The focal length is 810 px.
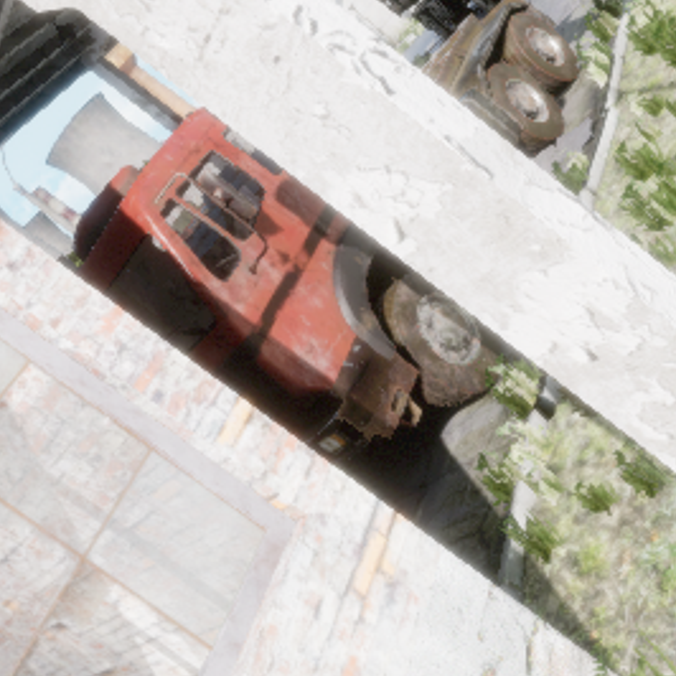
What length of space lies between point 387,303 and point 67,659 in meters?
4.05

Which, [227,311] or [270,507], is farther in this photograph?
[227,311]

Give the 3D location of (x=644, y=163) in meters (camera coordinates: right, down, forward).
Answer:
(2.80, -1.66, 7.68)

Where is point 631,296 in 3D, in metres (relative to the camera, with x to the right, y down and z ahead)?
(1.14, -0.19, 3.32)

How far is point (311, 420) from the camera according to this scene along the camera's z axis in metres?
6.82

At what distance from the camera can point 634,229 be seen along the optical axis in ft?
24.2

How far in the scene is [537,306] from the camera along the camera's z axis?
3514mm

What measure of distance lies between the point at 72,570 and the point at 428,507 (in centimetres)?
320

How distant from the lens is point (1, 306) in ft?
11.6

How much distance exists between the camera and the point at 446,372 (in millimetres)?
7442

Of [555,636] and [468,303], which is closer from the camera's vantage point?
[468,303]

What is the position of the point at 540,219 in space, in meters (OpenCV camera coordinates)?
(0.77, -0.48, 3.20)

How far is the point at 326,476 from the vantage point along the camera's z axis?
3.99m

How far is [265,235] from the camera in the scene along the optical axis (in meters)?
6.85

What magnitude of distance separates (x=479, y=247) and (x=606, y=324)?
603 millimetres

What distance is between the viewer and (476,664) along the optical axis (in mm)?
4017

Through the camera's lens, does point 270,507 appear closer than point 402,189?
No

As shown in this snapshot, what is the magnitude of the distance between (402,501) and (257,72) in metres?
5.48

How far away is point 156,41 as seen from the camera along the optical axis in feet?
10.4

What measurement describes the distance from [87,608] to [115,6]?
433cm

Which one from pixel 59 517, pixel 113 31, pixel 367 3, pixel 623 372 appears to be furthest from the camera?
pixel 367 3

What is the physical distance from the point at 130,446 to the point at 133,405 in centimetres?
37

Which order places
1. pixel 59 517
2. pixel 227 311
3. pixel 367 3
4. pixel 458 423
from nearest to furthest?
1. pixel 59 517
2. pixel 227 311
3. pixel 458 423
4. pixel 367 3
